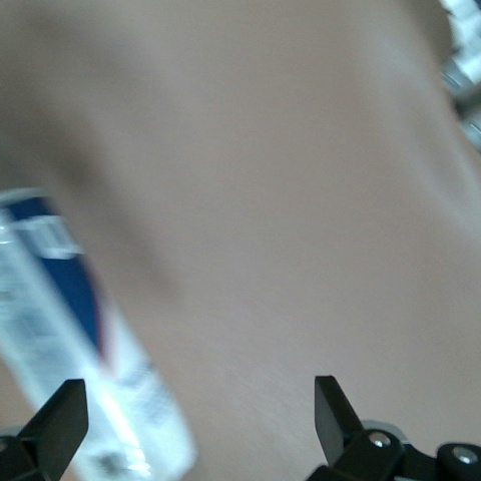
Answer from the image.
Robot: what's my move to the can @ 54,331 in my own frame, on all axes? Round it.
The can @ 54,331 is 3 in left, 0 in up and 2 in forward.

